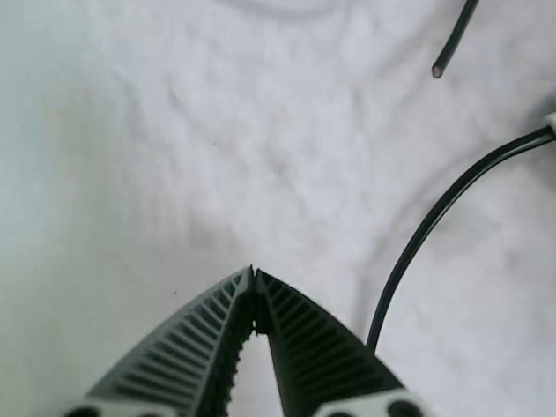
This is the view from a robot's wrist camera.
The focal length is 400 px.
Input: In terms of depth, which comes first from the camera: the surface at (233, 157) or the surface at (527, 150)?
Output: the surface at (527, 150)
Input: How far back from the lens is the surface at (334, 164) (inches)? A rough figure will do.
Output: around 6 inches
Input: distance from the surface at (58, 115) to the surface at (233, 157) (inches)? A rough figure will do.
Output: around 3 inches
